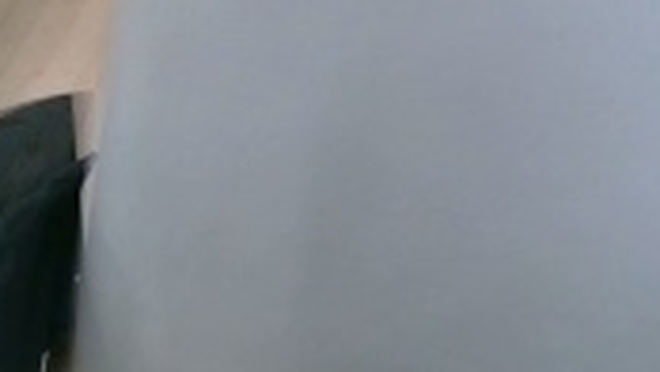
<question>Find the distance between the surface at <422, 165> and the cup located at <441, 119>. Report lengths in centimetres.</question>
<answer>0.4 cm</answer>
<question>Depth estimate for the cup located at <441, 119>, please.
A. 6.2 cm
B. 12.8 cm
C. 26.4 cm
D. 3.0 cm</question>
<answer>A. 6.2 cm</answer>
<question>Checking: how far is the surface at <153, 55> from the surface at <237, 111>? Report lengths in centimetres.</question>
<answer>1.0 cm</answer>
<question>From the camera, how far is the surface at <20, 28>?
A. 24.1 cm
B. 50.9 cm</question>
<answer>A. 24.1 cm</answer>
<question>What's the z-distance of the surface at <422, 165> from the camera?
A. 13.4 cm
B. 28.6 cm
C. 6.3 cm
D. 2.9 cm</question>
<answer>C. 6.3 cm</answer>
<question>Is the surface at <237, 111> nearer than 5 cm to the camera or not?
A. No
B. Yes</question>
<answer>A. No</answer>
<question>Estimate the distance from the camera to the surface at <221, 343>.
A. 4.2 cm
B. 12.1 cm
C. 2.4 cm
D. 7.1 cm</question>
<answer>D. 7.1 cm</answer>
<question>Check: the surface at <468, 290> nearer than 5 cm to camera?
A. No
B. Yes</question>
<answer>A. No</answer>
